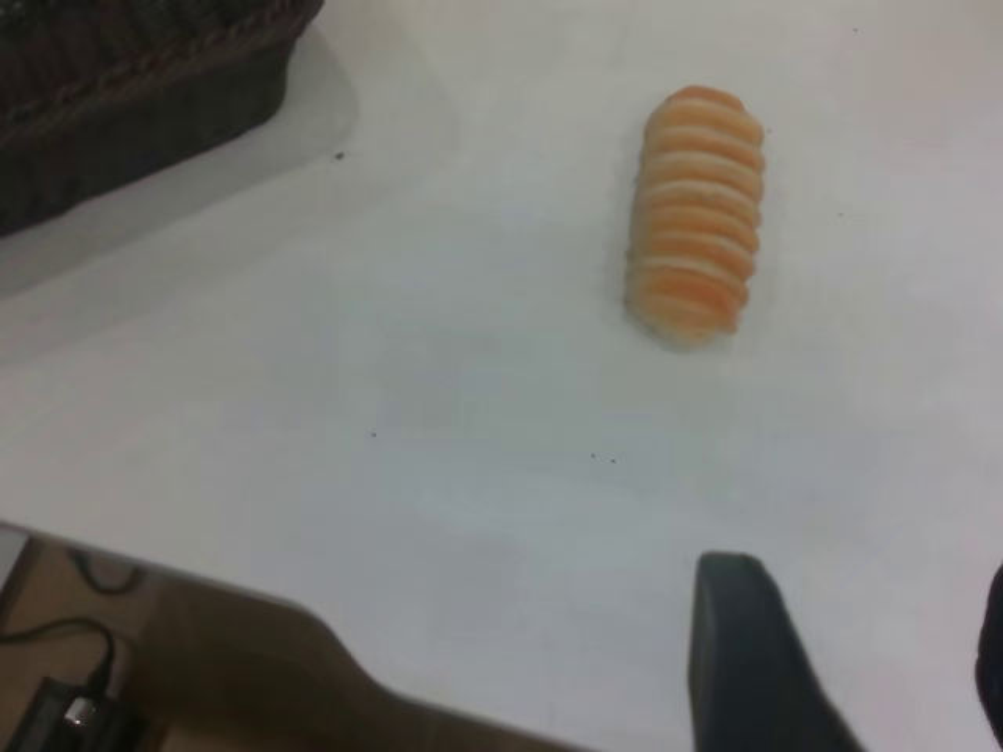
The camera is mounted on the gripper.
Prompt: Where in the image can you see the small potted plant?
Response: There isn't a small potted plant in this view.

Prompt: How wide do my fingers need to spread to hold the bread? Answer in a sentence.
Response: The physical width of the bread comes out to 2.4 inches.

